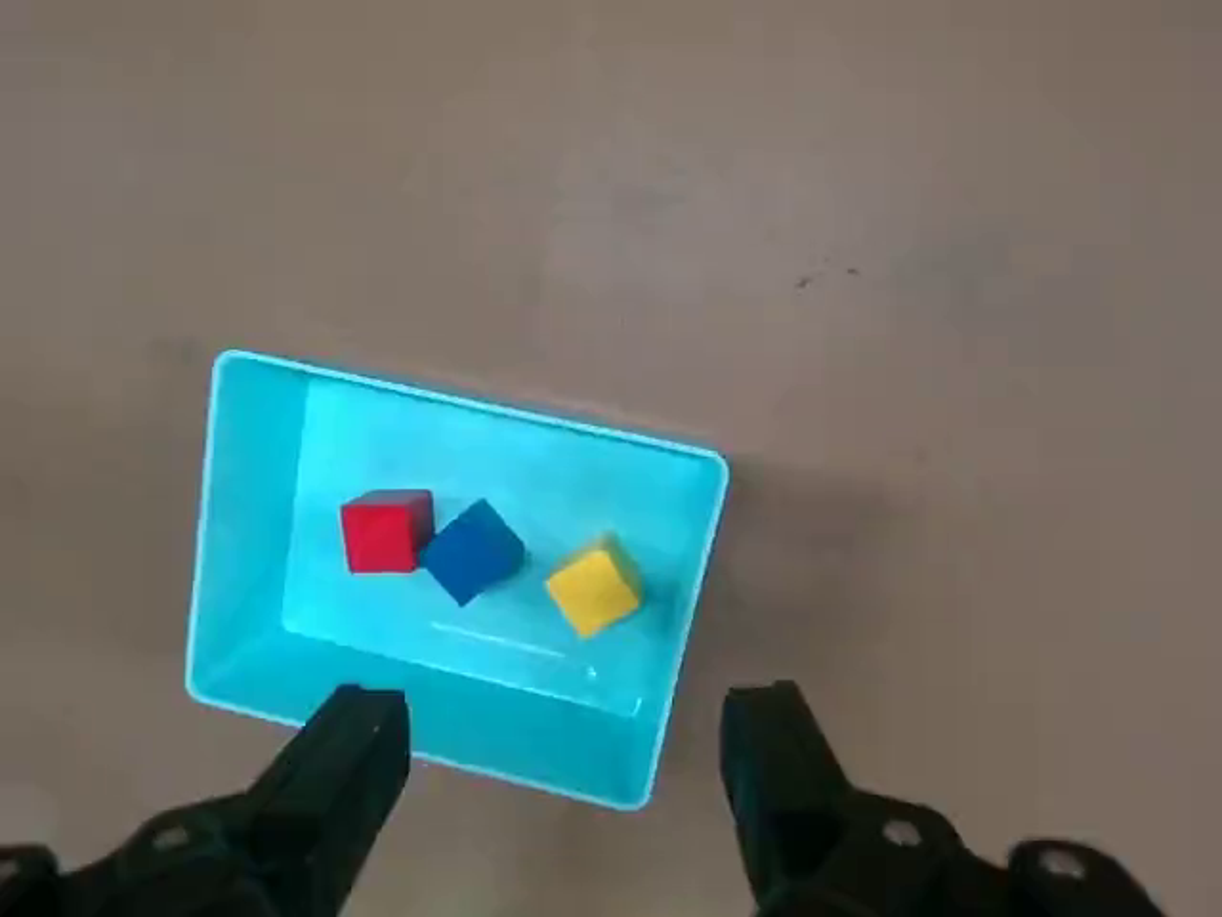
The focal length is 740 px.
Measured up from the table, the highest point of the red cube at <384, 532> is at 5 cm.
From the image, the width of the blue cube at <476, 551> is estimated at 6 cm.
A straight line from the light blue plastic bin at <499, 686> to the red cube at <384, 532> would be 16 cm long.
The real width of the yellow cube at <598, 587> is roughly 6 cm.
